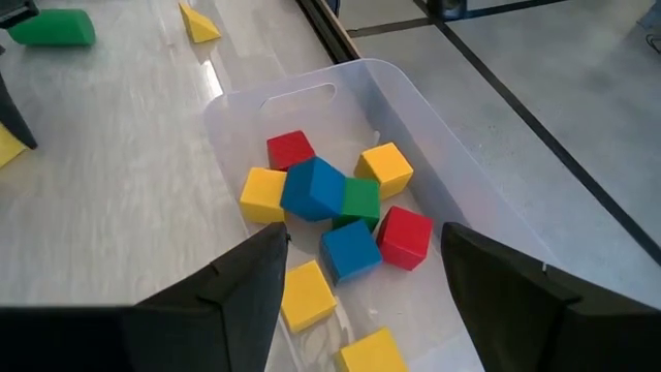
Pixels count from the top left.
(1) Planning a pinch grasp: is the large yellow cube at <262, 211> narrower than the 57 mm finger gap?
Solution: yes
(2) Distance from camera: which is greater, the large yellow cube at <262, 211> or the yellow block at <308, 300>?
Solution: the large yellow cube
(3) how long the large yellow cube at <262, 211> in real life
Solution: about 39 mm
